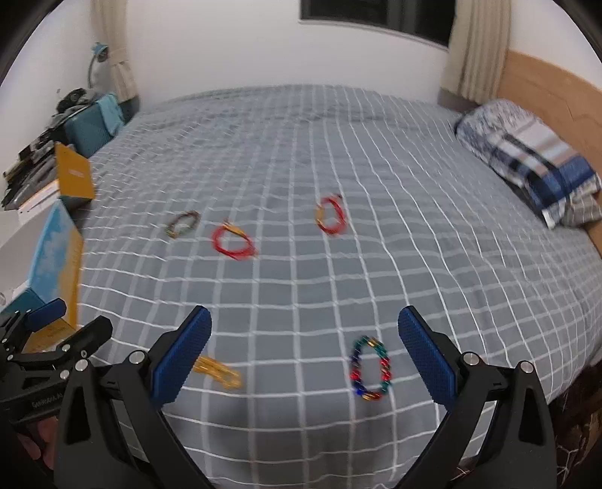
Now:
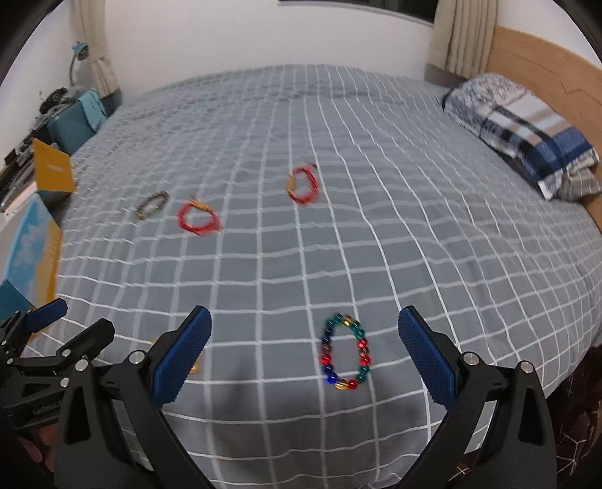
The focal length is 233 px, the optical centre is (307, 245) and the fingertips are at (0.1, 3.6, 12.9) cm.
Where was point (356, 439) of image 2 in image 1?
[379, 441]
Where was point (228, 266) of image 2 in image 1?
[266, 291]
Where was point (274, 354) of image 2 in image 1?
[311, 370]
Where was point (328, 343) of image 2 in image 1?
[357, 361]
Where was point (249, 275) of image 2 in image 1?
[285, 300]
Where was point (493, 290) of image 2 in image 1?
[495, 316]
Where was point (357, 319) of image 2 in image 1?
[380, 340]
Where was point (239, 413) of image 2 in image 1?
[281, 422]
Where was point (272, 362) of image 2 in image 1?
[310, 377]
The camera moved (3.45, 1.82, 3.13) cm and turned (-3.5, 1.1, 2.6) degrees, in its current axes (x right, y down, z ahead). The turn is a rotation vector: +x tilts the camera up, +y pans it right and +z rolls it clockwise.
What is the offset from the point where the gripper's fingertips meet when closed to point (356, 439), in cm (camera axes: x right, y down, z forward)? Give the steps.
In image 1: (379, 441)
Lens distortion: too large to triangulate
Estimated depth ≈ 13.9 cm
Right of the camera ≈ 4.1 cm
Down from the camera ≈ 16.1 cm
Offset = (right, down, depth) - fingertips = (4.1, 16.1, 13.9) - (0.1, 3.6, 12.9) = (4.0, 12.5, 1.0) cm
Would closing now pinch that exact spot? no
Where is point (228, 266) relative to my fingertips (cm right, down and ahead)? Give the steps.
In image 1: (266, 291)
Lens distortion: small
Without the rotation = (266, 291) rotated by (3.5, -1.1, -2.6) degrees = (264, 278)
Shift in x = 264 - 228 = 36 px
Pixels from centre = 264 - 307 = -43 px
Depth = (focal length * move right - pixels from centre * move ahead) / shift = (233 * 3.45 - (-43) * 3.13) / 36 = (803.85 - (-134.59)) / 36 = 938.44 / 36 = 26.1 cm
Right of the camera ≈ -9.2 cm
Down from the camera ≈ 2.5 cm
Offset = (right, down, depth) - fingertips = (-9.2, 2.5, 26.1) - (0.1, 3.6, 12.9) = (-9.3, -1.1, 13.2) cm
Would closing now pinch that exact spot? no
